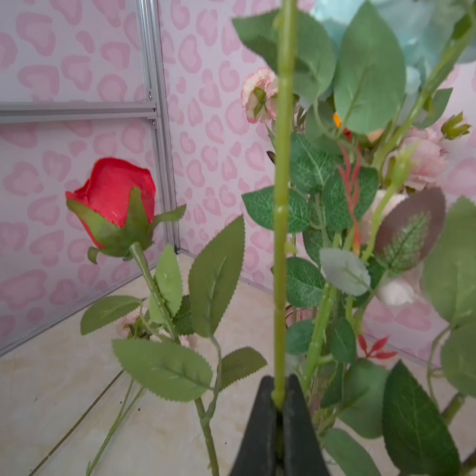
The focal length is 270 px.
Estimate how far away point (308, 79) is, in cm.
11.7
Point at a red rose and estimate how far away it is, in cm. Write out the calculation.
Location: (103, 195)
Endpoints: (86, 229), (153, 181)
Size in the image = sqrt((153 - 86)^2 + (229 - 181)^2) = 82 px
Real size ≈ 5.5 cm
Distance = focal length * real size / size in the image = 270 * 5.5 / 82 = 18.1 cm
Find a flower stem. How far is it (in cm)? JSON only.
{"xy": [285, 55], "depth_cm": 5.3}
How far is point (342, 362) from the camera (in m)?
0.142
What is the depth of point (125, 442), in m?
0.402
